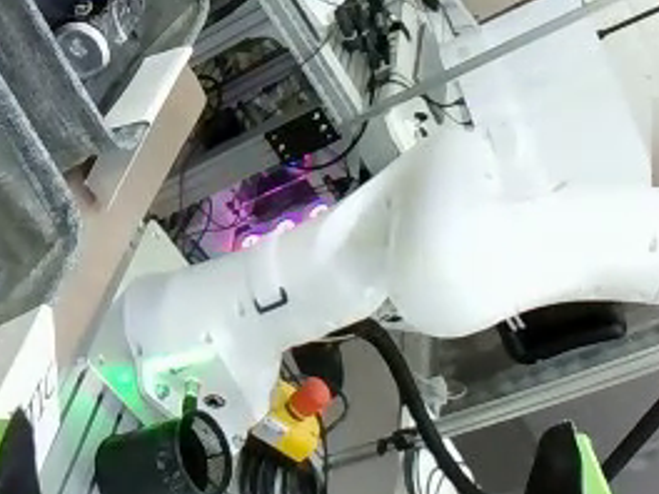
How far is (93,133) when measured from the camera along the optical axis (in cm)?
59.2

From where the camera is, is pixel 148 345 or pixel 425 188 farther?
pixel 148 345

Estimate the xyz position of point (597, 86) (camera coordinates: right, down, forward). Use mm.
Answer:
(623, -365, 2010)

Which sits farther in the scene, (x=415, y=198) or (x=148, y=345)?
(x=148, y=345)

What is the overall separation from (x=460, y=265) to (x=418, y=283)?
0.041 meters

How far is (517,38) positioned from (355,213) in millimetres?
1286

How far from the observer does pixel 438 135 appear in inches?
32.64

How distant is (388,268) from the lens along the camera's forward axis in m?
0.784

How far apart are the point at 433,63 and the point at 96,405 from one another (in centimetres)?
147.1

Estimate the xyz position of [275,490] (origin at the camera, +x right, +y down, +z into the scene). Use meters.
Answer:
(-0.059, 0.284, 1.030)

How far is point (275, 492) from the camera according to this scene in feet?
3.377

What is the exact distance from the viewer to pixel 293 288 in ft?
2.780

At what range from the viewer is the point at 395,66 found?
2.196 m

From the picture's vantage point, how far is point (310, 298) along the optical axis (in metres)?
0.846

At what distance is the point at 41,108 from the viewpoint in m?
0.583

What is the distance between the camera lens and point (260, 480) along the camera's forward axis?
1.015 metres

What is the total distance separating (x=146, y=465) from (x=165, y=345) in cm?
12.9

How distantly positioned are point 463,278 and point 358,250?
0.427 feet

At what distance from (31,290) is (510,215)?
0.393m

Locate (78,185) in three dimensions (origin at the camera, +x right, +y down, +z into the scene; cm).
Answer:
(-19.2, -4.7, 67.7)
